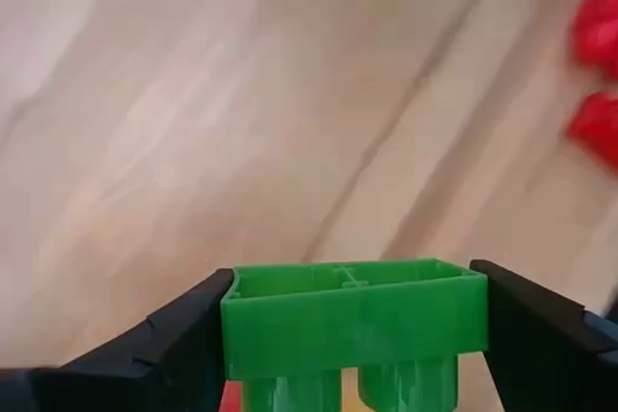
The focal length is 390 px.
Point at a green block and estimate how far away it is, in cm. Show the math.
Position in the image: (385, 318)
Edge pixels: (225, 351), (485, 342)
Size in the image = sqrt((485 - 225)**2 + (351 - 342)**2) = 260 px
Real size ~ 5.7 cm
Depth = focal length * real size / size in the image = 390 * 5.7 / 260 = 8.6 cm
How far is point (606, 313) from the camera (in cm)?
31.1
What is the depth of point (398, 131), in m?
0.266
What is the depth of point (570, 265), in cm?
30.1
